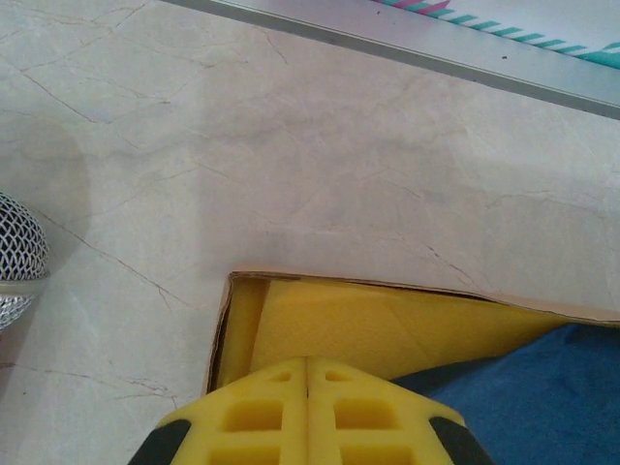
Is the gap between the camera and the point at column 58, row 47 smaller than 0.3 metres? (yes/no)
Yes.
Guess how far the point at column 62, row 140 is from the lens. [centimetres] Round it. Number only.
15
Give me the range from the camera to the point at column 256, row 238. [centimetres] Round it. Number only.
16
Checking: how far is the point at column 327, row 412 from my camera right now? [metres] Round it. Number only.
0.07
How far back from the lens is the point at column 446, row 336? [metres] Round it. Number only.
0.13
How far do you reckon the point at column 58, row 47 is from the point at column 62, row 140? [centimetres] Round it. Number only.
4
